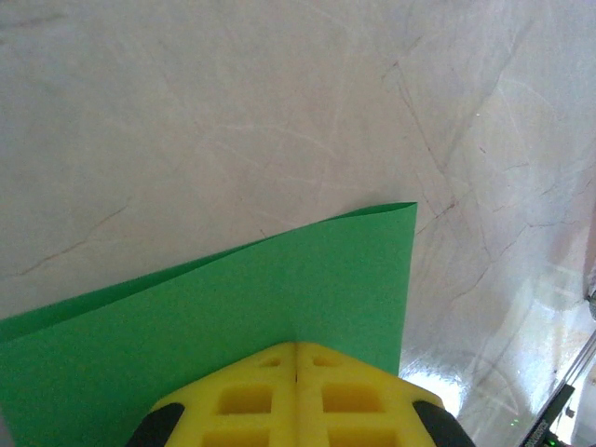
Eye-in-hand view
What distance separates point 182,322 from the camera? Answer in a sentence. Point 182,322 lies at roughly 7.0 cm from the camera.
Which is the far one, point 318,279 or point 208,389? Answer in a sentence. Seen from the camera, of point 318,279 and point 208,389 the further one is point 318,279.
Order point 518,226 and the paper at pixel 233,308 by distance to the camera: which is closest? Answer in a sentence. Between point 518,226 and the paper at pixel 233,308, the one more in the foreground is the paper at pixel 233,308.
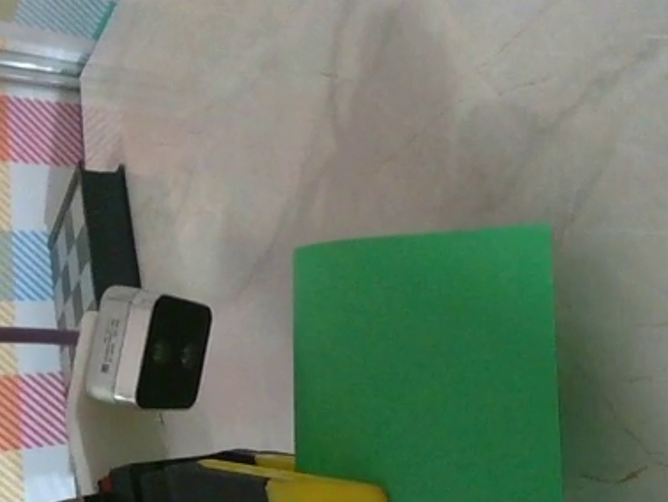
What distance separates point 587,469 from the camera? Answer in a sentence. Point 587,469 lies at roughly 23.4 cm from the camera.
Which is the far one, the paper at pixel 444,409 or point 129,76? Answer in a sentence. Seen from the camera, of the paper at pixel 444,409 and point 129,76 the further one is point 129,76.
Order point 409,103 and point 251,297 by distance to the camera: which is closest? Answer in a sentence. Between point 409,103 and point 251,297, the one more in the foreground is point 409,103.
